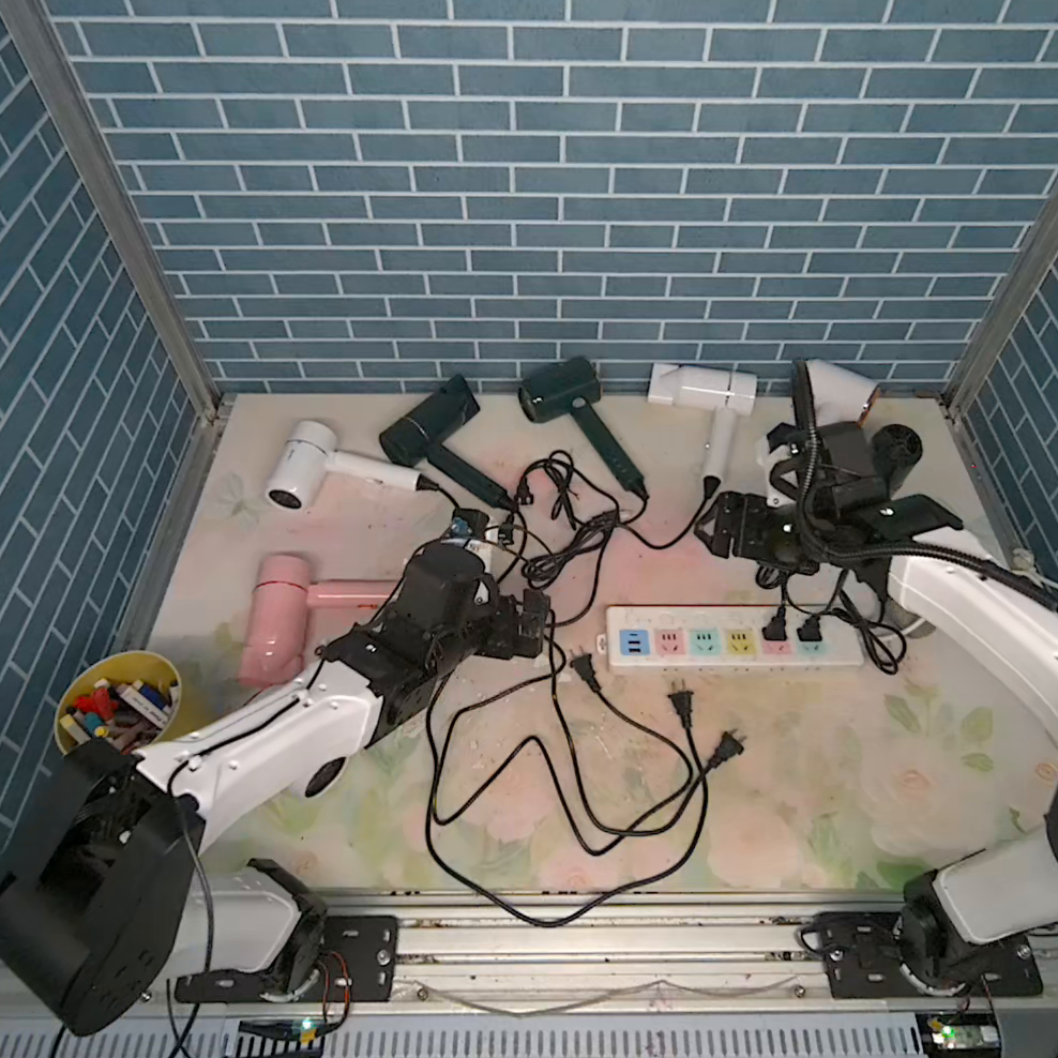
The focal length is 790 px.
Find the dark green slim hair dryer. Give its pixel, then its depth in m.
(417, 439), 1.118 m
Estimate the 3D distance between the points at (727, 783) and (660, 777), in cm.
7.4
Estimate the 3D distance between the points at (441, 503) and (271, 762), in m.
0.616
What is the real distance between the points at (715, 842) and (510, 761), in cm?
23.3
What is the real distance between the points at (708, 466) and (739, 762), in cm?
41.5
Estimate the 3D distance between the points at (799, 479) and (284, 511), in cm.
70.2
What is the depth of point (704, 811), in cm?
84.3
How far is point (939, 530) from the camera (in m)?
0.604
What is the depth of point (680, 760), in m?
0.879
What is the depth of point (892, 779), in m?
0.874
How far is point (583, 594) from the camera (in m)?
0.993
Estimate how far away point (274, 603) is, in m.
0.950
